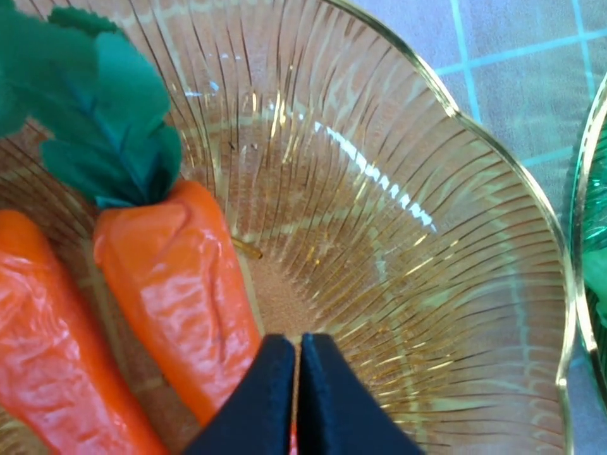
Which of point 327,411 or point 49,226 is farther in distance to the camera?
point 49,226

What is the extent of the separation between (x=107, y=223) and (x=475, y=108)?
0.429 ft

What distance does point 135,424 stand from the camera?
0.504 feet

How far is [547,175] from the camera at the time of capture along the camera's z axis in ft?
0.69

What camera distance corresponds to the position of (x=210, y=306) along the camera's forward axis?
149mm

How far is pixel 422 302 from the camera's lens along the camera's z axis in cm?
19.3

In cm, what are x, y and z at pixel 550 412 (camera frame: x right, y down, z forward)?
(7.8, 5.9, 18.4)

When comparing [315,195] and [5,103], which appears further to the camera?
[315,195]

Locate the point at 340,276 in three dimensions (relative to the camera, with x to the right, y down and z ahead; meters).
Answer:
(0.013, 0.017, 0.194)

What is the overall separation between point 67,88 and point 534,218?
0.13 metres

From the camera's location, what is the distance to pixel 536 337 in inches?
7.11

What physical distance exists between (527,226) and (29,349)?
0.465 feet

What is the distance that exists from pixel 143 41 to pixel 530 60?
0.442 feet

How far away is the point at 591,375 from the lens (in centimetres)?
19.6

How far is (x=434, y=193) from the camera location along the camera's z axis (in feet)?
0.58

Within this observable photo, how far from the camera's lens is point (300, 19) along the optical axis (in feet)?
0.51

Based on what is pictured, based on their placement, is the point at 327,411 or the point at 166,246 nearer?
the point at 327,411

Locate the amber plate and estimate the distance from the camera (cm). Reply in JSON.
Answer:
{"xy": [447, 208], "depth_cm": 17.9}
